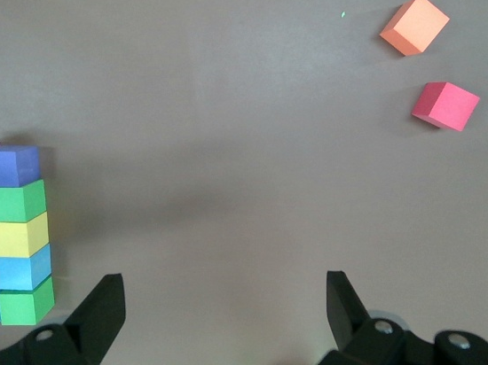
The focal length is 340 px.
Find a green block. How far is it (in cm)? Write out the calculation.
Pixel: (11, 205)
Edges: (14, 188), (20, 221)
Apparent span = √((20 − 14)² + (221 − 188)²) = 34 px
Actual span ≈ 5.6 cm
Depth = focal length × actual span / apparent span = 340 × 5.6 / 34 = 56.0 cm
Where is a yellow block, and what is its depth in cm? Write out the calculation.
Pixel: (14, 240)
Edges: (18, 223), (25, 257)
Apparent span = √((25 − 18)² + (257 − 223)²) = 35 px
Actual span ≈ 5.9 cm
Depth = focal length × actual span / apparent span = 340 × 5.9 / 35 = 57.3 cm
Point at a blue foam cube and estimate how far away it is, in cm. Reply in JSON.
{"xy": [11, 166], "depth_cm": 54.2}
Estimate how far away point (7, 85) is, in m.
0.585
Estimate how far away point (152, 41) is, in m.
0.573
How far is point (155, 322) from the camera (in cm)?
66.8
